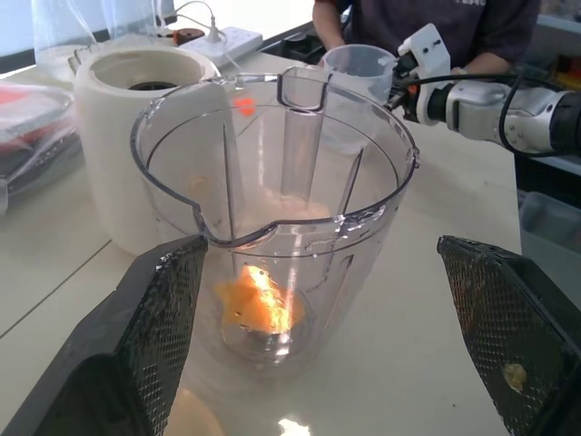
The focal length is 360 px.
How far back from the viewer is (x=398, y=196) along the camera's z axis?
13.9 centimetres

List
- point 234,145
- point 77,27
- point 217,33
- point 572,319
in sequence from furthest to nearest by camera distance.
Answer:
point 217,33 → point 77,27 → point 234,145 → point 572,319

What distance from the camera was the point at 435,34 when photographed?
42.0cm

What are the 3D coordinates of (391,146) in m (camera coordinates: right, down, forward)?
(0.050, -0.036, 0.177)

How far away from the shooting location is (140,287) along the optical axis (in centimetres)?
6.6

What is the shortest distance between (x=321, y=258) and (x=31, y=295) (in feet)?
0.892

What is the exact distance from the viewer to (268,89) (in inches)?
8.46

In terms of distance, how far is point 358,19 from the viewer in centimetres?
90.7

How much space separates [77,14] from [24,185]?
34.6 cm

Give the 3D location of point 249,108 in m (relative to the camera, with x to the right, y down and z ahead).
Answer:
(-0.024, -0.068, 0.218)

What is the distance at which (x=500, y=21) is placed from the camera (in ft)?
2.662

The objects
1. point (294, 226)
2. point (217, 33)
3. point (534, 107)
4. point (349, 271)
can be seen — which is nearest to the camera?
point (294, 226)

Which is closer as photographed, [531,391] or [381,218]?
[531,391]

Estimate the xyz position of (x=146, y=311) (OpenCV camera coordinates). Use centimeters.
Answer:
(-2.5, 1.6, 6.2)

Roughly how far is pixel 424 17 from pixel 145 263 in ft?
3.213

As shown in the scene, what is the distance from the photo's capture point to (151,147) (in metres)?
0.162

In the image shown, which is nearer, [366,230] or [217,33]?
[366,230]

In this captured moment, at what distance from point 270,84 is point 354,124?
0.056 metres

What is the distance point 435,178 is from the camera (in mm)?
465

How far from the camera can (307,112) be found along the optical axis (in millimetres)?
218

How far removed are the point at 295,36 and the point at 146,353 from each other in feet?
3.569

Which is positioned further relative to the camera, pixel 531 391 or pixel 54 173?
pixel 54 173

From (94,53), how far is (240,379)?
1.680 ft
